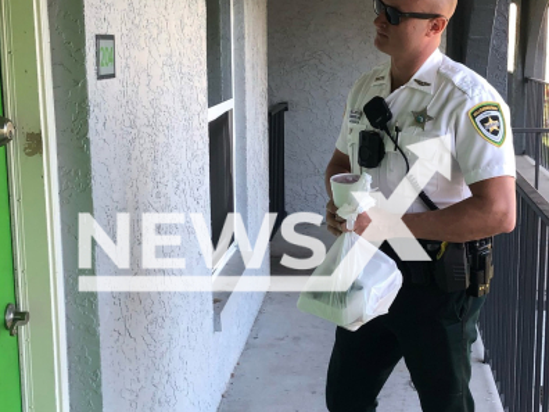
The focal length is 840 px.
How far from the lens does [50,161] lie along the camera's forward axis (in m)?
1.99

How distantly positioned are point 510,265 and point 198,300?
4.12 ft

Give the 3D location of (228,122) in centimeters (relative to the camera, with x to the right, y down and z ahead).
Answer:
(-24, -44, 445)

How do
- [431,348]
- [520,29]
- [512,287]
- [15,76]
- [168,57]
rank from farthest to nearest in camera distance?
[520,29] → [512,287] → [168,57] → [431,348] → [15,76]

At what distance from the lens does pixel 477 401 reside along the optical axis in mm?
3845

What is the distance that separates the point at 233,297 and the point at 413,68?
217cm

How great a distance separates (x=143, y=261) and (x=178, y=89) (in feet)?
2.39

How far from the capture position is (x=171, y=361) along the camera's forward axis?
293cm

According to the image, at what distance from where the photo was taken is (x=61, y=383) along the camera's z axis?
208 cm

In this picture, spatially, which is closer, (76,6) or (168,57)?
(76,6)

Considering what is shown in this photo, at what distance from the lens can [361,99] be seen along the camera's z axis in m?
2.45

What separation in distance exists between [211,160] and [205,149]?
533 millimetres

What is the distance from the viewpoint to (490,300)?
3.98m

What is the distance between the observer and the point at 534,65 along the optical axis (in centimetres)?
1417

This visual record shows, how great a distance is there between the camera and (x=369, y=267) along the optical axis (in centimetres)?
214

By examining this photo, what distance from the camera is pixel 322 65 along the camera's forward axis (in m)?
8.02

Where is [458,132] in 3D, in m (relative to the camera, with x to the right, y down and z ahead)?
(0.47, -0.19, 2.17)

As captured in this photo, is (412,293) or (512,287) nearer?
(412,293)

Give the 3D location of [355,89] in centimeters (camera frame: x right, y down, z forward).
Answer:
(24, -35, 253)

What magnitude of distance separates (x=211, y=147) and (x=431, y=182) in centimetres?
194

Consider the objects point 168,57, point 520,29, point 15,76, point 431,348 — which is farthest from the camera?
point 520,29

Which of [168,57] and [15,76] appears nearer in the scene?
[15,76]

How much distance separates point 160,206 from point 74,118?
76 centimetres
